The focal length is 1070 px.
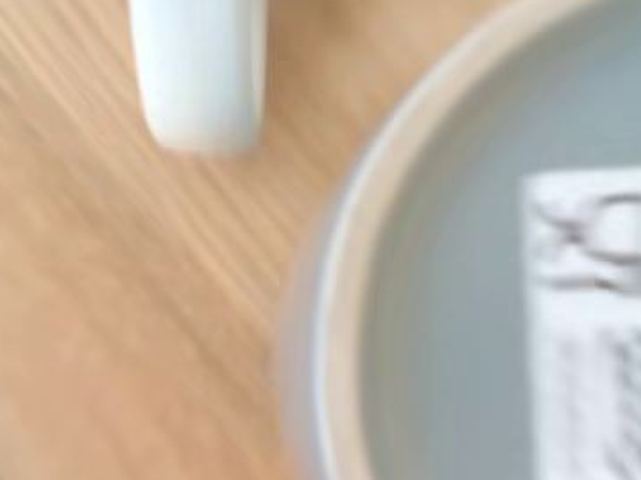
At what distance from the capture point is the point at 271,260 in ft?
0.625

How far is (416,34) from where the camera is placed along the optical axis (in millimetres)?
191

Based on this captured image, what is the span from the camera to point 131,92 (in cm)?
19.1

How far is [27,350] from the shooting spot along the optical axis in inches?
7.37

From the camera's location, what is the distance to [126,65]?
191mm

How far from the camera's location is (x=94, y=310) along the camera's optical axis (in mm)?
188

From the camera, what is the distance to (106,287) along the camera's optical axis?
0.619 ft

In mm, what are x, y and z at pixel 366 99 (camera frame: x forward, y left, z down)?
(191, -8, -25)

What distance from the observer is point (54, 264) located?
0.188 m

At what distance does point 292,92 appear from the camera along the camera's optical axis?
7.51 inches
